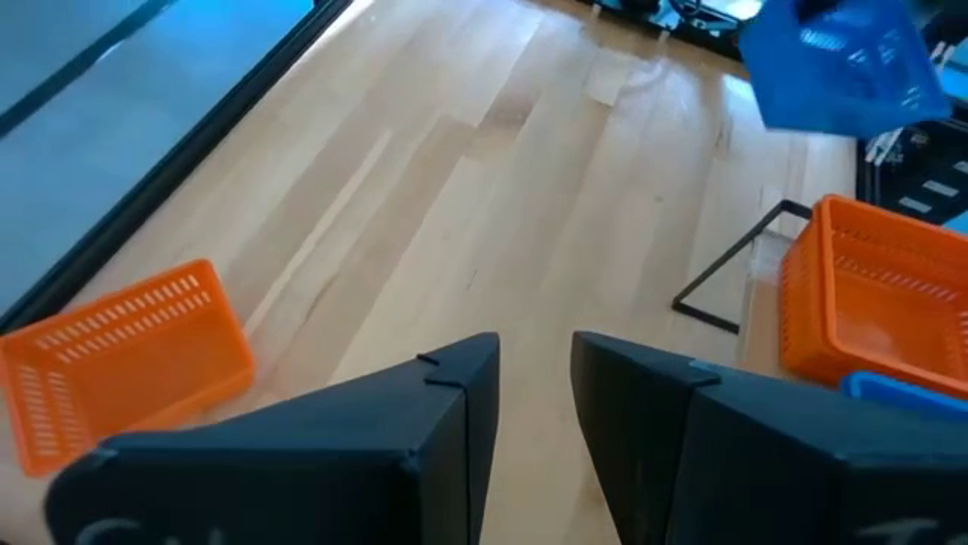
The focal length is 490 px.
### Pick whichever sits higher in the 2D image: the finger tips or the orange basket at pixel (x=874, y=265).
the orange basket at pixel (x=874, y=265)

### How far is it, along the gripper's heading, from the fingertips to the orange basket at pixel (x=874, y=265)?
roughly 24 cm

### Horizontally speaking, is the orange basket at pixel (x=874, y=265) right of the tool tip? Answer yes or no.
yes

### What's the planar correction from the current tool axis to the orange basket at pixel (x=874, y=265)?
right by 27 cm and down by 6 cm

